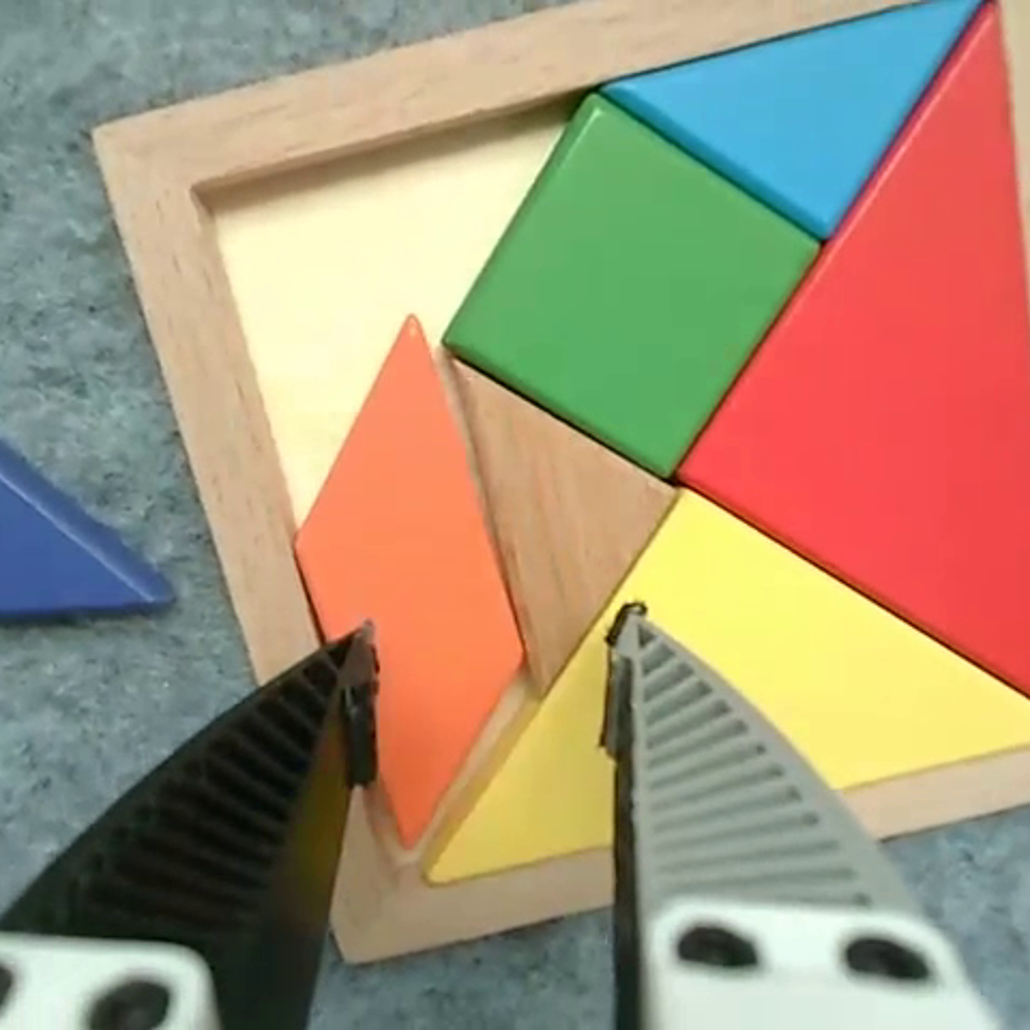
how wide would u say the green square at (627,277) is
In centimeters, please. 3.5
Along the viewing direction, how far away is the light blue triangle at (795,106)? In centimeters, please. 12.0
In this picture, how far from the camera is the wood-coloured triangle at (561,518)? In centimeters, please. 13.1
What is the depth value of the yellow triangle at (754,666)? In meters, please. 0.135
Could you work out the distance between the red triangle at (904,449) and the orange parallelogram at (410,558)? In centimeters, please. 6.7
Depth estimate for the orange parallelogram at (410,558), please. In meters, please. 0.132
